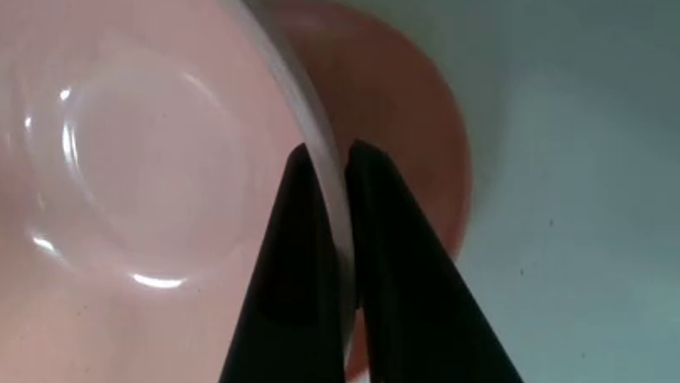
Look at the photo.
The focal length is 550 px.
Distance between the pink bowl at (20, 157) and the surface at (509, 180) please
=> Around 15.8 cm.
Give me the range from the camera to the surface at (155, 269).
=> Around 17.0 cm.
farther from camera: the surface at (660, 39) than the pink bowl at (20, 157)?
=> Yep.
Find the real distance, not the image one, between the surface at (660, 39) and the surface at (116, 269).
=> Around 20.0 cm.
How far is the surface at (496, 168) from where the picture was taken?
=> Around 19.2 cm.
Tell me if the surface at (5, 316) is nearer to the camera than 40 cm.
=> Yep.
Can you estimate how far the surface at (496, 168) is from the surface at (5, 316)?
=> Around 16.4 cm.
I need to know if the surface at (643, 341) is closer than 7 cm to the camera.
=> Nope.
